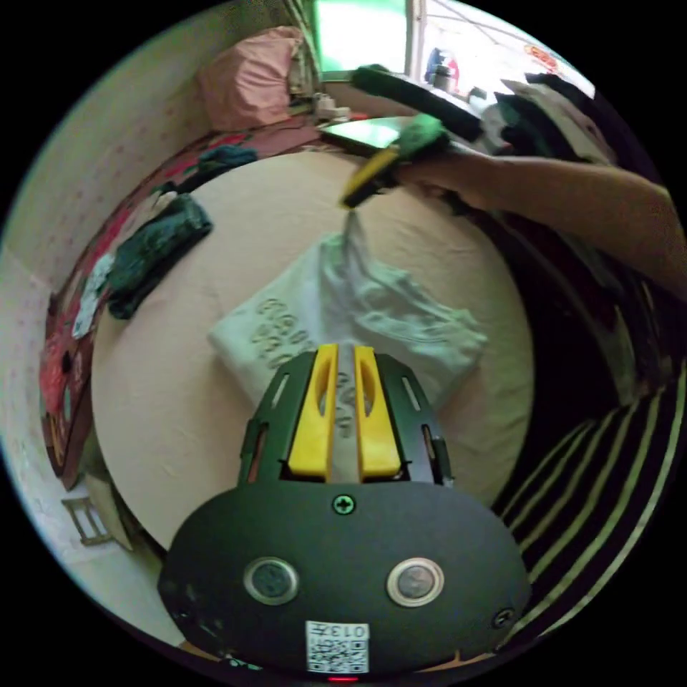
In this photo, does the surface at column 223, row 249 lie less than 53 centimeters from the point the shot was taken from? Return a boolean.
True
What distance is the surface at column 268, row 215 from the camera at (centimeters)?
28.8 centimeters.
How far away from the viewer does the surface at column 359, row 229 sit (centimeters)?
26.9 centimeters.
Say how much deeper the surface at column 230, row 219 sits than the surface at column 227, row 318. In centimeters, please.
7.1 centimeters.
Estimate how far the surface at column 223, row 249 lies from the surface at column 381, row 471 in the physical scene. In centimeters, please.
36.8 centimeters.
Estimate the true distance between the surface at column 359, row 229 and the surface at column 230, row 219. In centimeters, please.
24.9 centimeters.
